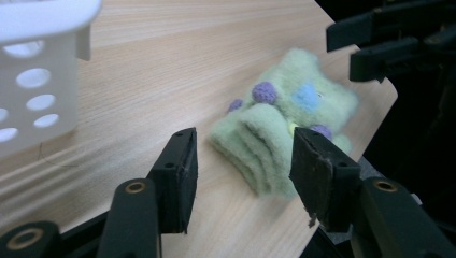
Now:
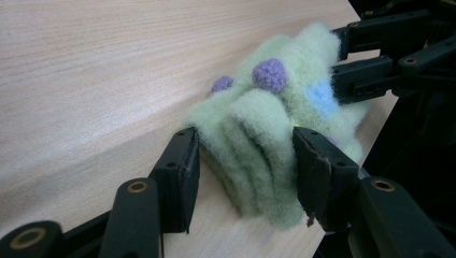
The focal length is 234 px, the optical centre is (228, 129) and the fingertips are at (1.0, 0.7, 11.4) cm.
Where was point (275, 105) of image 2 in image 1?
[272, 111]
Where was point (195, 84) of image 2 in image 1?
[217, 106]
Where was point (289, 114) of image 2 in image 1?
[285, 116]
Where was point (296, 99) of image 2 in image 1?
[286, 104]
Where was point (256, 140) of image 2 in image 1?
[258, 134]
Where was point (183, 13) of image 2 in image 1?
[204, 56]
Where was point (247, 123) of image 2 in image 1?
[249, 123]
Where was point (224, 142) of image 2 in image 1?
[238, 142]
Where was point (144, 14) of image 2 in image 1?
[178, 61]
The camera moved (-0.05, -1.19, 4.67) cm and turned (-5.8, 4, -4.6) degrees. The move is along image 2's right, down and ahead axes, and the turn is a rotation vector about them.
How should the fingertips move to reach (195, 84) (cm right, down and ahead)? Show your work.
Match in image 1: (217, 106)
Lens distortion: small
Corrected for the turn = (217, 106) rotated by (5.8, -4, 4.6) degrees = (203, 80)
Disparity in x = 203 - 195 = 8 px, too small to triangulate
Depth by eye ≈ 12.8 cm
Right of the camera = (x - centre x) * depth / focal length = (195 - 228) * 12.8 / 234 = -1.8 cm
Down from the camera = (y - centre y) * depth / focal length = (84 - 129) * 12.8 / 234 = -2.5 cm
From the fingertips = (right, down, depth) - fingertips = (-1.8, -2.5, 12.8) - (1.0, 0.7, 11.4) = (-2.8, -3.2, 1.4) cm
Between the fingers? no
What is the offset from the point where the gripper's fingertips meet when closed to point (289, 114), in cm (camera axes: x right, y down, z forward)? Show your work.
Match in image 1: (285, 116)
Lens distortion: small
Corrected for the turn = (285, 116) rotated by (5.8, -4, 4.6) degrees = (270, 96)
Disparity in x = 270 - 289 = -19 px
Pixels from centre = 270 - 228 = 42 px
Depth = (focal length * move right - pixels from centre * move ahead) / disparity = (234 * (-0.05) - 42 * 4.67) / (-19) = (-11.7 - 196.14) / (-19) = -207.84 / (-19) = 10.9 cm
Right of the camera = (x - centre x) * depth / focal length = (289 - 228) * 10.9 / 234 = 2.8 cm
Down from the camera = (y - centre y) * depth / focal length = (114 - 129) * 10.9 / 234 = -0.7 cm
From the fingertips = (right, down, depth) - fingertips = (2.8, -0.7, 10.9) - (1.0, 0.7, 11.4) = (1.8, -1.4, -0.5) cm
Between the fingers? maybe
